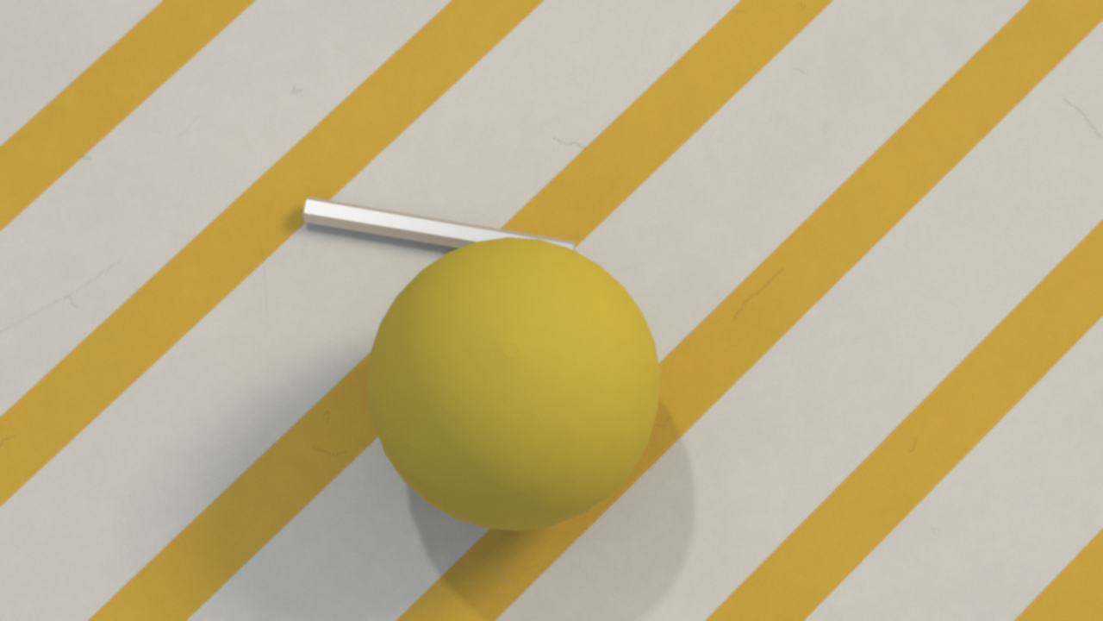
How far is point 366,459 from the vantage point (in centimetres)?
40.6

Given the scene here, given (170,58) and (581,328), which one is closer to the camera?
(581,328)

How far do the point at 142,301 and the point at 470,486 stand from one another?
78 mm

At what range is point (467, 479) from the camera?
1.206 feet

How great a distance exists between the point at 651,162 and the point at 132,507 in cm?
10.6

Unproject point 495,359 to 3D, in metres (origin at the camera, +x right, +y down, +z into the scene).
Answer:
(-0.008, 0.007, 0.362)

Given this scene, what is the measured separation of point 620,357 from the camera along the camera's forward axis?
36.9 cm

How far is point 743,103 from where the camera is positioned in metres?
0.421

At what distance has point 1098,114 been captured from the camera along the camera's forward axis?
42.0cm

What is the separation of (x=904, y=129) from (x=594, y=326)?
83mm

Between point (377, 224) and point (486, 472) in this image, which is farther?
point (377, 224)

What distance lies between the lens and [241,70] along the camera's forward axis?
16.65 inches

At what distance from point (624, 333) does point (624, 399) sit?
10 millimetres

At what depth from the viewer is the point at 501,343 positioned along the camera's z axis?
363 mm

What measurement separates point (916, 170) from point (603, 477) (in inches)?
3.41

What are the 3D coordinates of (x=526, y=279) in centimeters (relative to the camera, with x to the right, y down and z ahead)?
(-0.4, -0.5, 36.8)

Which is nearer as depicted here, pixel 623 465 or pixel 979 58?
pixel 623 465

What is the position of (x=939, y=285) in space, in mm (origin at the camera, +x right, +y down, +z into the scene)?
(66, -4, 413)

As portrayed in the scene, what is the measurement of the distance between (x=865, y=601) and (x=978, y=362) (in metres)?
0.045

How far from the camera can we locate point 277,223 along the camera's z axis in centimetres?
41.6

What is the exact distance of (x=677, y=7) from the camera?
0.425 metres
